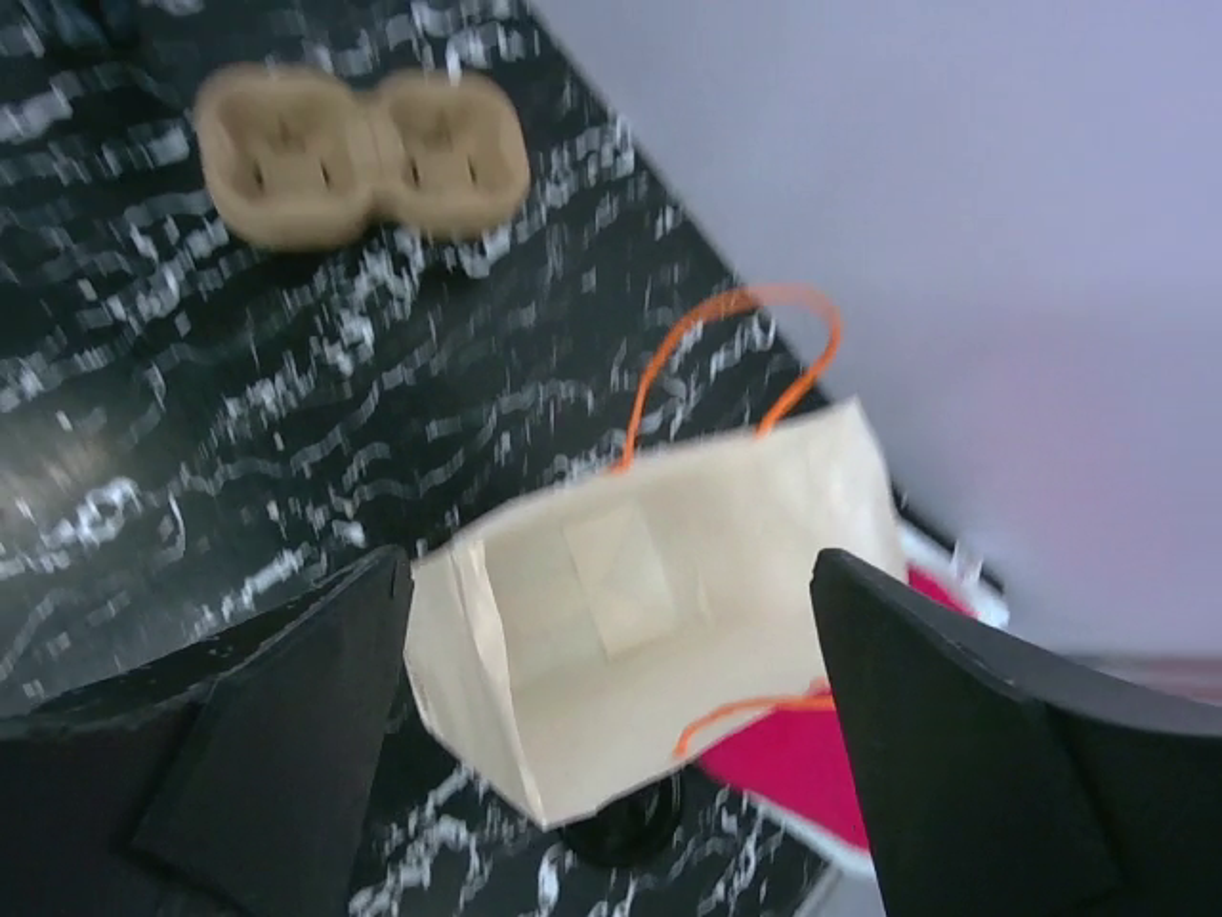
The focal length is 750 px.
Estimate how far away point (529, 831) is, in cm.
53.3
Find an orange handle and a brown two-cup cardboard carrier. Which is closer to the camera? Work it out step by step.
Orange handle: at (774, 295), depth ~ 68.9 cm
Brown two-cup cardboard carrier: at (312, 161), depth ~ 53.5 cm
Compare the depths: 53.5 < 68.9
Closer: brown two-cup cardboard carrier
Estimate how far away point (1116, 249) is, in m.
0.456
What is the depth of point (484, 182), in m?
0.578
